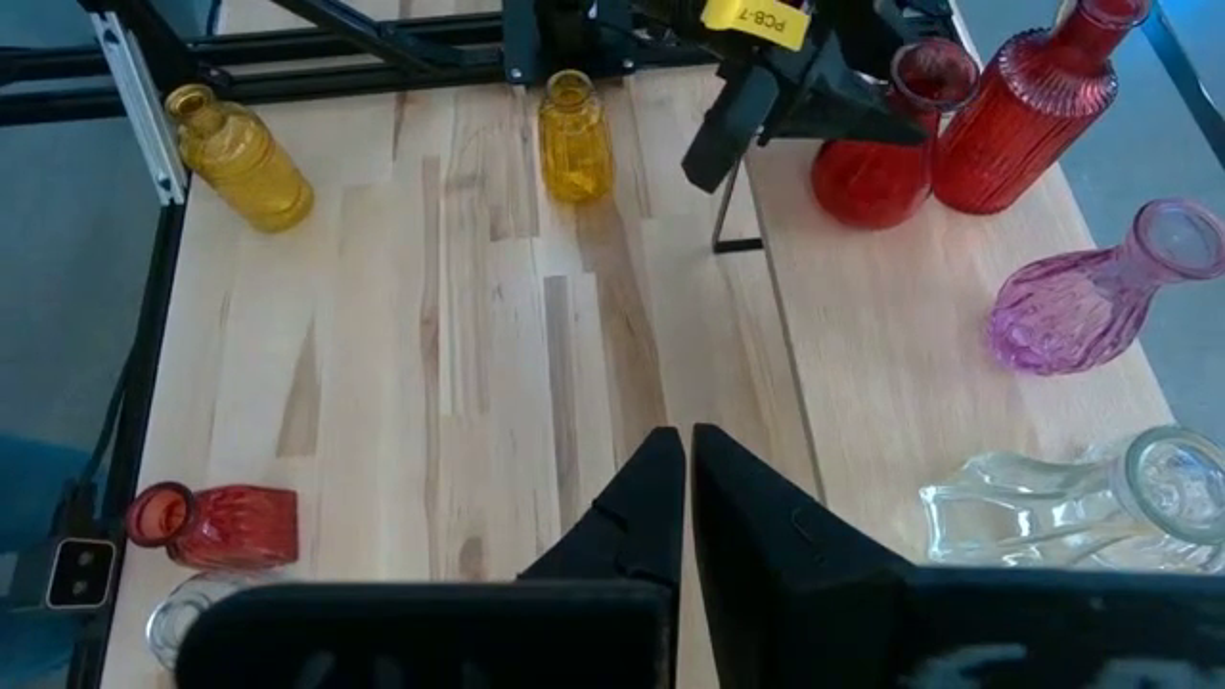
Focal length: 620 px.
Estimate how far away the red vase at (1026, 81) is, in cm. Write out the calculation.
Physical size ~ 5.8 cm
Opposite edges: (998, 53), (1079, 134)
Apparent size = sqrt((1079 - 998)**2 + (134 - 53)**2) = 115 px
Depth = focal length * physical size / apparent size = 620 * 5.8 / 115 = 31.3 cm
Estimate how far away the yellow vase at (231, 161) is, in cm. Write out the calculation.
Physical size ~ 6.2 cm
Opposite edges: (210, 184), (265, 125)
Apparent size = sqrt((265 - 210)**2 + (184 - 125)**2) = 81 px
Depth = focal length * physical size / apparent size = 620 * 6.2 / 81 = 47.5 cm
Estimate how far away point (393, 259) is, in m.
0.533
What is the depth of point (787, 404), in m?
0.485
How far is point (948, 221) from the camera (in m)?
0.377
